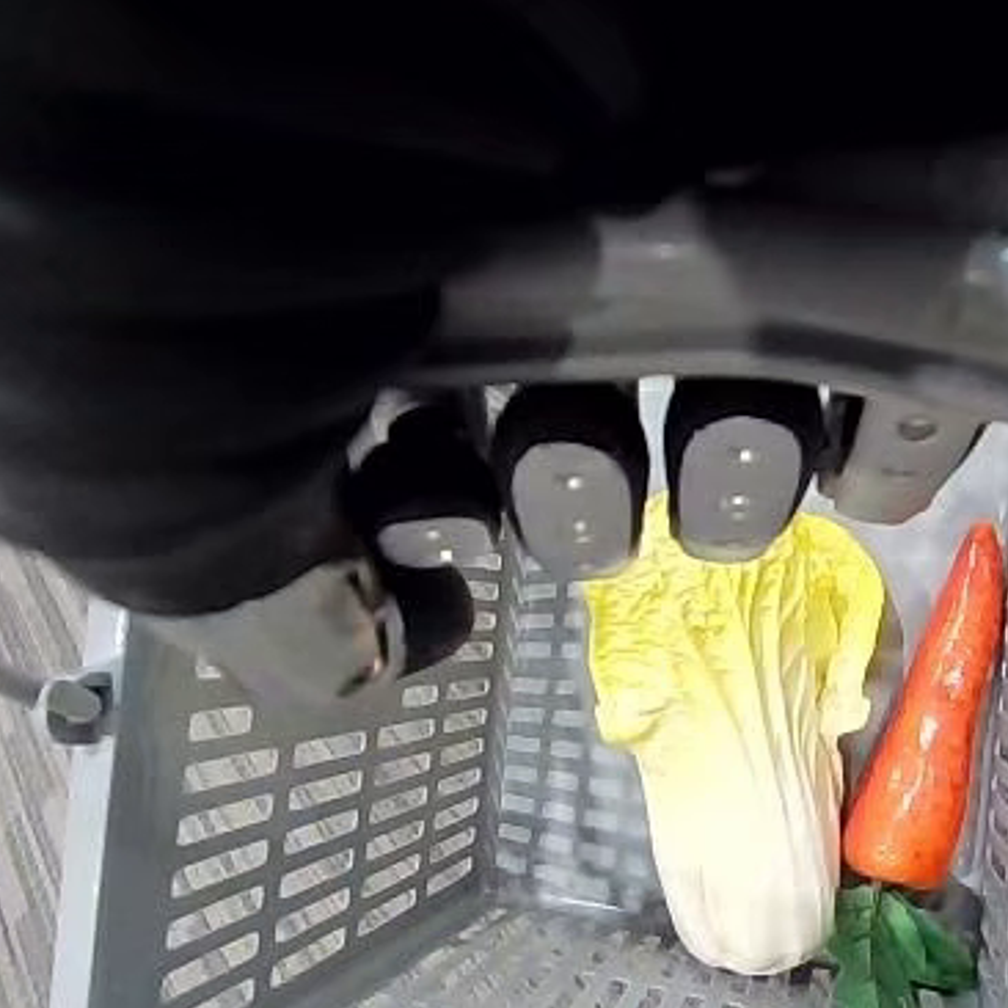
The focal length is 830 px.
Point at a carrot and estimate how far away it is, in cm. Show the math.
Location: (901, 838)
Edges: (886, 880), (1001, 550)
Apparent size = sqrt((1001 - 886)^2 + (880 - 550)^2) = 349 px
True size: about 13.2 cm
Depth = focal length * true size / apparent size = 830 * 13.2 / 349 = 31.4 cm
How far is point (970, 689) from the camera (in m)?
0.315
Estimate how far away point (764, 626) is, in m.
0.312
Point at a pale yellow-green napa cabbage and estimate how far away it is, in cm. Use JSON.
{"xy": [731, 667], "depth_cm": 31.0}
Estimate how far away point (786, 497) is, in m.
0.096
